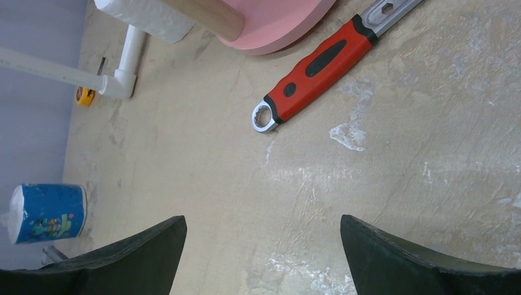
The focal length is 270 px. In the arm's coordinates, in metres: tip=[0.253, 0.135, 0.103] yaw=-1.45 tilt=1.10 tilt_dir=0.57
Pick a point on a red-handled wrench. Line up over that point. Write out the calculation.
Red-handled wrench: at (319, 67)
Where the gripper would land: (335, 211)
Offset right in the image ≈ 0.002 m
Offset up in the image ≈ 0.118 m
Image right, in the arm's axes = (cos(yaw), sin(yaw)) = (cos(-1.45), sin(-1.45)) = (0.121, -0.993)
Image up, in the arm's axes = (-sin(yaw), cos(yaw)) = (0.993, 0.121)
Move = offset right × image right + offset up × image up = 0.002 × (0.121, -0.993) + 0.118 × (0.993, 0.121) = (0.117, 0.012) m
Target = tip + move = (0.253, 0.135) + (0.117, 0.012) = (0.370, 0.147) m
Distance to move = √(0.117² + 0.012²) = 0.118 m
Lined up before moving (within 0.02 m)? 0.118 ≥ 0.02, so no
